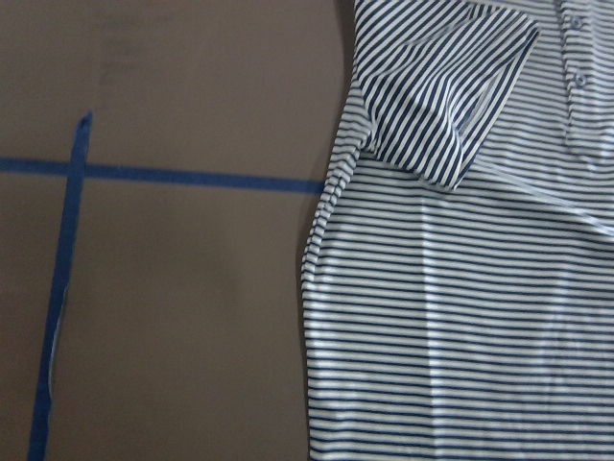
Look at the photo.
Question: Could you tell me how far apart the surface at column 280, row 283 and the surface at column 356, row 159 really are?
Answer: approximately 10.1 centimetres

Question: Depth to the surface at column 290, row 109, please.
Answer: approximately 31.7 centimetres

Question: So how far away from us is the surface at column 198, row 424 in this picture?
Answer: approximately 26.8 centimetres

